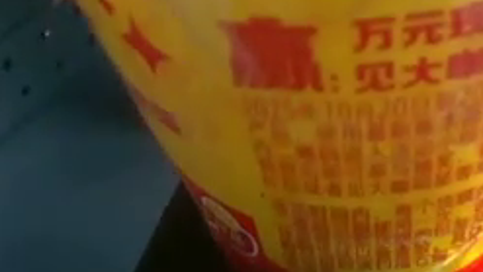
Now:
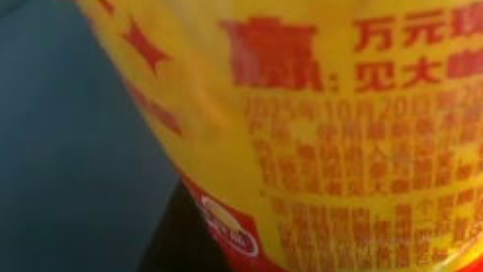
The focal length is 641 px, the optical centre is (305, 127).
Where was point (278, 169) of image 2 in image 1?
on the gripper
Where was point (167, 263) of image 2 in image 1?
on the gripper
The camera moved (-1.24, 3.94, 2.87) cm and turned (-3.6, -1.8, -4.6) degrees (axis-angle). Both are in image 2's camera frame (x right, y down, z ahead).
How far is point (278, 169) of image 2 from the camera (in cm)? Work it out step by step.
Match in image 1: it moves with the camera, so can't triangulate
Depth by eye ≈ 5.5 cm
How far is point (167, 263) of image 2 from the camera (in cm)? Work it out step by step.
Match in image 1: it moves with the camera, so can't triangulate
Depth by eye ≈ 8.7 cm
